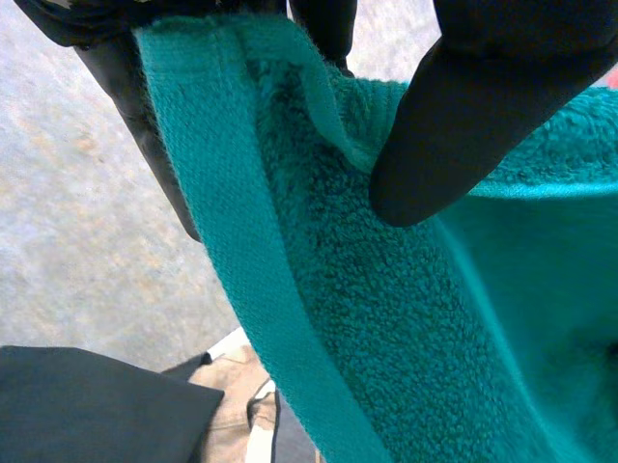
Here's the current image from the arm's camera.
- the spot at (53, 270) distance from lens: 61.0 cm.
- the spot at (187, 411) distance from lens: 37.0 cm.
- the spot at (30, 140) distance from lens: 58.6 cm.
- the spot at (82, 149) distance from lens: 61.0 cm.
